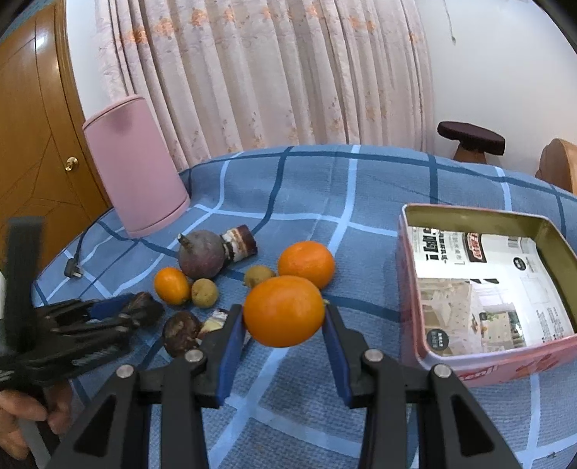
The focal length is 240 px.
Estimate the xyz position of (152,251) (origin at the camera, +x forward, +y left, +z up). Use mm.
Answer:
(300, 196, -22)

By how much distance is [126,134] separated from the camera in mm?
271

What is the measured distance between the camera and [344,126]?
1319mm

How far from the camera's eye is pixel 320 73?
107.3cm

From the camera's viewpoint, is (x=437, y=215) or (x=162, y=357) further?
(x=437, y=215)

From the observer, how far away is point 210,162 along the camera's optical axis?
1.332ft

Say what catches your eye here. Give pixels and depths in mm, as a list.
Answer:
- table [297, 419]: 111 mm

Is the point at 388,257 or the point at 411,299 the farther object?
the point at 388,257

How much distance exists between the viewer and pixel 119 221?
1.349 feet

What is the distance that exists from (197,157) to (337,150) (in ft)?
2.728

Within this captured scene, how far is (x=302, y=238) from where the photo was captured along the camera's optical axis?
25.9 centimetres

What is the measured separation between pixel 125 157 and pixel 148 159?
39 mm

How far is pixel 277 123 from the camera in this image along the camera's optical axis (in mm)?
1128

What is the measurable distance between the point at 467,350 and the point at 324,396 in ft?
0.358

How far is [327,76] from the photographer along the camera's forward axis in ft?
3.530

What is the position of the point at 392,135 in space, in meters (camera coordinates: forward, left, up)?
(1.647, -0.824, 0.803)

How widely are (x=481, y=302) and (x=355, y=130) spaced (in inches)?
56.24

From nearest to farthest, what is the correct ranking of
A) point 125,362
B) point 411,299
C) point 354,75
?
point 411,299 → point 125,362 → point 354,75
